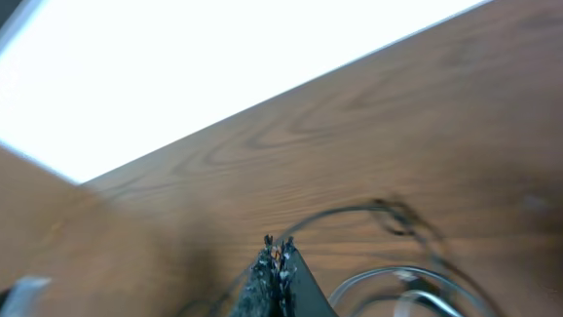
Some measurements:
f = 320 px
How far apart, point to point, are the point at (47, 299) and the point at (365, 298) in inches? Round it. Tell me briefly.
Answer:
Approximately 28 inches.
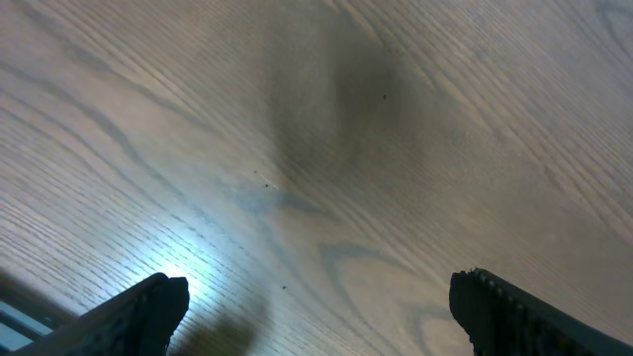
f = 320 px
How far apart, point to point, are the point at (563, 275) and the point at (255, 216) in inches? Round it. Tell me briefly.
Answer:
Approximately 14 inches.
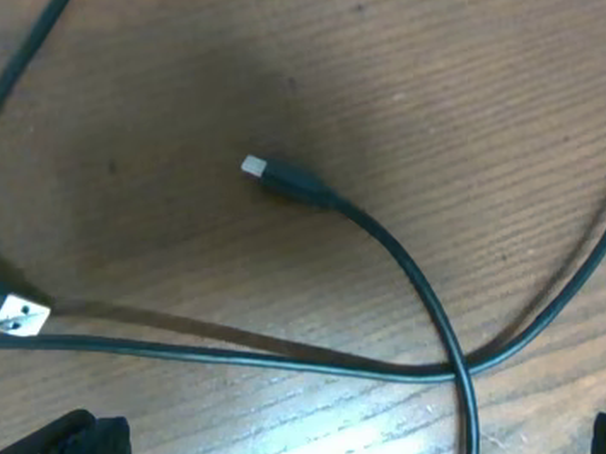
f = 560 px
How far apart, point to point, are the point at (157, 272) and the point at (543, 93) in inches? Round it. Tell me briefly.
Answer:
Approximately 6 inches.
